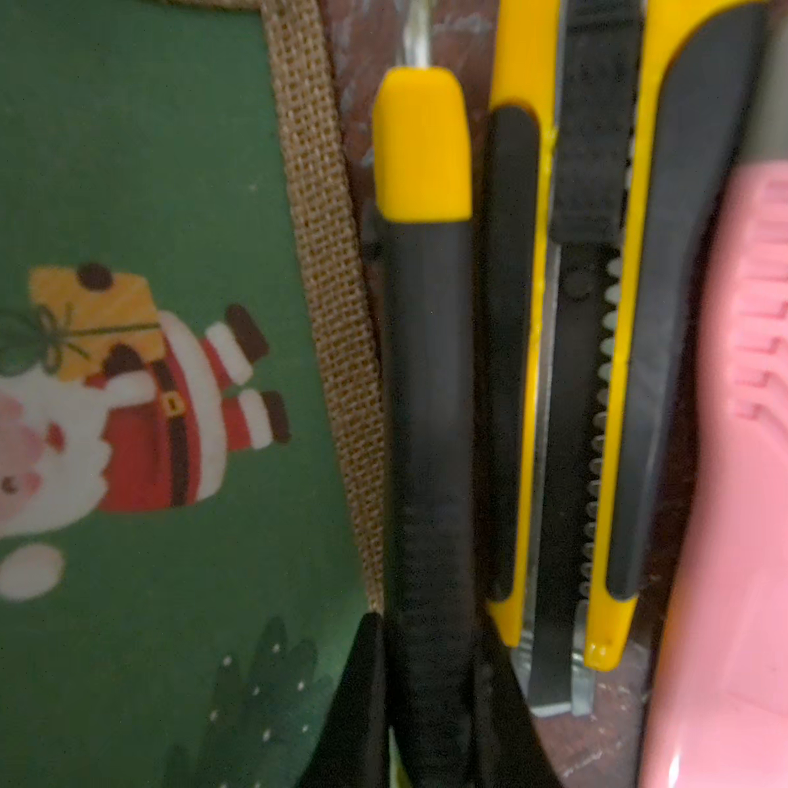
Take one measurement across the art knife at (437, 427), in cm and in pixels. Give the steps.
True size ~ 1.3 cm
Edge pixels: (391, 429), (473, 426)
Size in pixels = sqrt((473 - 391)**2 + (429 - 426)**2) = 82 px
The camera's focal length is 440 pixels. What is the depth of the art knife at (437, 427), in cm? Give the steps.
Depth = focal length * true size / size in pixels = 440 * 1.3 / 82 = 7.0 cm
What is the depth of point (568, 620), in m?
0.090
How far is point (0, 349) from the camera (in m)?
0.065
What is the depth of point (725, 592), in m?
0.077
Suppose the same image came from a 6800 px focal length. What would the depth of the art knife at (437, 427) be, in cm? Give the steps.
Depth = focal length * true size / size in pixels = 6800 * 1.3 / 82 = 107.8 cm
